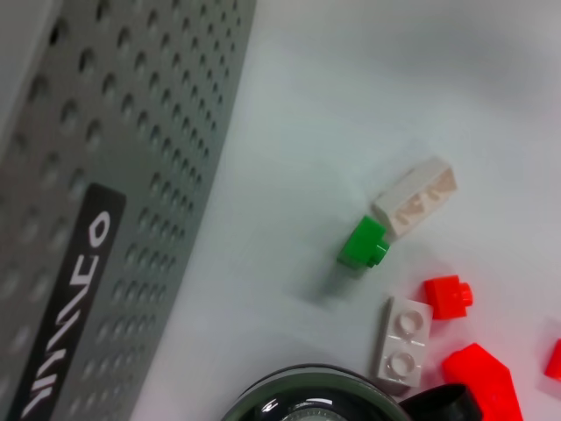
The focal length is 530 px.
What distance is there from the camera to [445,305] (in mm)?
200

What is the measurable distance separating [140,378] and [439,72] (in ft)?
0.564

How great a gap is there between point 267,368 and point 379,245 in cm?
6.8

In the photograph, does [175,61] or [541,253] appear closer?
[175,61]

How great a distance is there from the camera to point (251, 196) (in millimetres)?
225

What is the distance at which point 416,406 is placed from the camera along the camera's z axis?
0.606ft

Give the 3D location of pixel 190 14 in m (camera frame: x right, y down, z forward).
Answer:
(-0.022, -0.053, 0.143)

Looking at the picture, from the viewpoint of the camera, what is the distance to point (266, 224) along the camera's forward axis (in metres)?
0.223

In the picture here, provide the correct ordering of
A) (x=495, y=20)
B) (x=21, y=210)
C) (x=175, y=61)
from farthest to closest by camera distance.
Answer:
(x=495, y=20), (x=175, y=61), (x=21, y=210)

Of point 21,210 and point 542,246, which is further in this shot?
point 542,246

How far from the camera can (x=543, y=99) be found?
0.224 metres

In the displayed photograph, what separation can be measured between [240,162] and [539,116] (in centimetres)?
12.6

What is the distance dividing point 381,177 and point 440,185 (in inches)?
0.94

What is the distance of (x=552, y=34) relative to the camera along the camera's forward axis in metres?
0.229

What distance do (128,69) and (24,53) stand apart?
4.7 cm

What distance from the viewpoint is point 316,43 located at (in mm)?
235

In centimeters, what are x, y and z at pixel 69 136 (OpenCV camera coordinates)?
(-3.7, -1.4, 9.8)

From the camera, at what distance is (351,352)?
0.212m

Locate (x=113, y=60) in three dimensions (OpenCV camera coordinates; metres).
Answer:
(-0.032, -0.030, 0.107)

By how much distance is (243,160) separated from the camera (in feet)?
0.749

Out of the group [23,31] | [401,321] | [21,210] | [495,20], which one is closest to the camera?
[23,31]

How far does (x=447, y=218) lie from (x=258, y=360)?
9.5cm

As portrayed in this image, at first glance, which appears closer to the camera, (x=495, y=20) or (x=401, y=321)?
(x=401, y=321)
